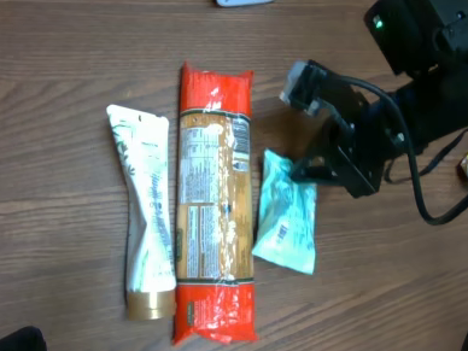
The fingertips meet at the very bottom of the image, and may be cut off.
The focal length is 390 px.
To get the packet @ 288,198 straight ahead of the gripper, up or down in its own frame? Down
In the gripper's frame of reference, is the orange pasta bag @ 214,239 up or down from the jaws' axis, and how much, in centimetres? 13.2 cm down
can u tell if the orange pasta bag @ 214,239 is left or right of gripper Left
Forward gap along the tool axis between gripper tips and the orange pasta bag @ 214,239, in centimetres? 28.0 cm
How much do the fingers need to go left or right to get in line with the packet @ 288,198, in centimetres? 4.8 cm right
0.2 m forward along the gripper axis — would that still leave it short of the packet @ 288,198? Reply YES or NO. YES
